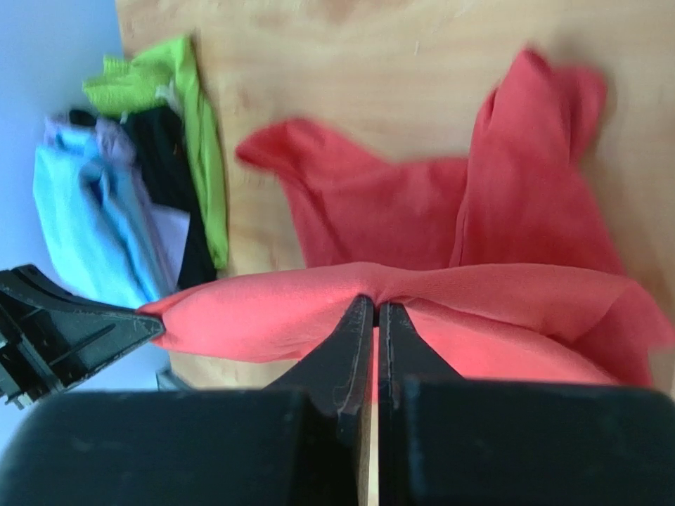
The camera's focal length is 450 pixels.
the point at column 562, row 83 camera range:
0.25 metres.
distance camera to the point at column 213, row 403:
0.03 metres.
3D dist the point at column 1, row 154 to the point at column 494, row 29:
0.67 metres.
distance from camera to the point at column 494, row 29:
0.28 metres.
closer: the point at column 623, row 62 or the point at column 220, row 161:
The point at column 623, row 62.
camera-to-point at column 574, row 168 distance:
0.26 metres.
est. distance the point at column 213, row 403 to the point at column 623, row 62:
0.29 metres.
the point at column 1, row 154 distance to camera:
0.65 metres.
